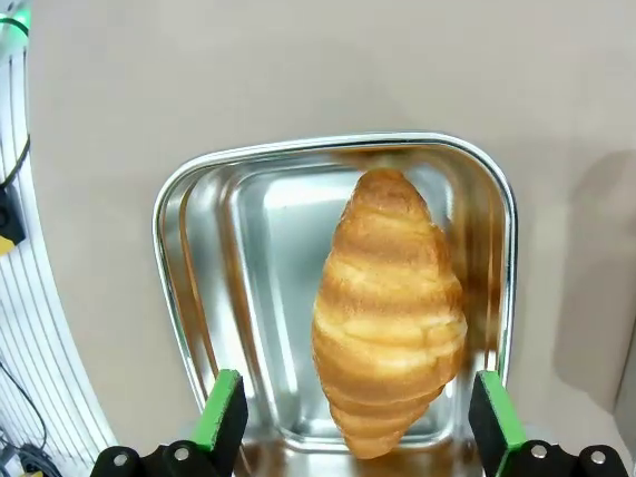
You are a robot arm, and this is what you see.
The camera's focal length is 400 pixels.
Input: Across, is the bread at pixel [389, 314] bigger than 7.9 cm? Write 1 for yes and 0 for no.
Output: 0
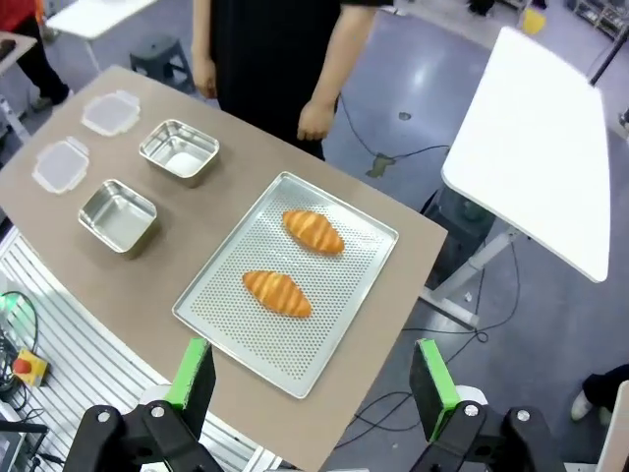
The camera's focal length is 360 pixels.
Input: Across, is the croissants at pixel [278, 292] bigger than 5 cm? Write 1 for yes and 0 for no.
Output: 1
